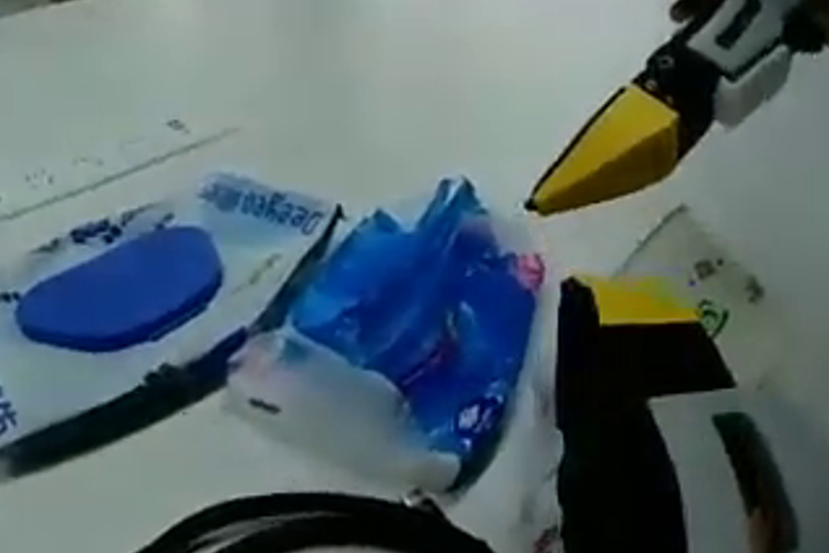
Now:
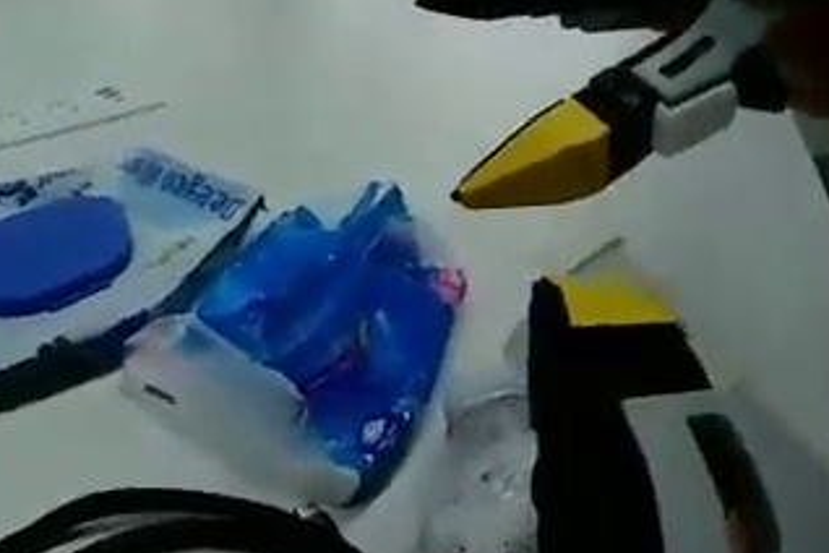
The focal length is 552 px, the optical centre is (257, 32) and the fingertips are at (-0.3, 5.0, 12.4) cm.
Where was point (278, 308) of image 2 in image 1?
[370, 311]
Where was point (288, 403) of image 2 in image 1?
[387, 399]
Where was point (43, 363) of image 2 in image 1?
[150, 390]
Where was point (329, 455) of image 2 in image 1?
[431, 444]
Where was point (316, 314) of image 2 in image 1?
[406, 313]
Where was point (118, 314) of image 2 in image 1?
[216, 336]
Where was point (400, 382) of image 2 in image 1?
[489, 368]
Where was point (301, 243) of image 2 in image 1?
[382, 248]
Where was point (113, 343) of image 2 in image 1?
[215, 363]
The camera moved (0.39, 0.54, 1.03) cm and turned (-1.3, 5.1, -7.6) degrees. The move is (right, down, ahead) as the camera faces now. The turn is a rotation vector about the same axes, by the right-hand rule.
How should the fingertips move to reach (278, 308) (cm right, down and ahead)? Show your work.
In image 1: (370, 311)
Lens distortion: too large to triangulate
Depth ≈ 16.0 cm
Right of the camera ≈ 0.7 cm
Down from the camera ≈ 8.8 cm
From the fingertips = (right, down, depth) - fingertips = (0.7, 8.8, 16.0) - (-0.3, 5.0, 12.4) = (1.0, 3.8, 3.6) cm
Between the fingers? no
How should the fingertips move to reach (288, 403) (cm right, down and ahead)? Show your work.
In image 1: (387, 399)
Lens distortion: too large to triangulate
Depth ≈ 14.2 cm
Right of the camera ≈ 1.0 cm
Down from the camera ≈ 11.4 cm
From the fingertips = (right, down, depth) - fingertips = (1.0, 11.4, 14.2) - (-0.3, 5.0, 12.4) = (1.3, 6.4, 1.8) cm
Between the fingers? no
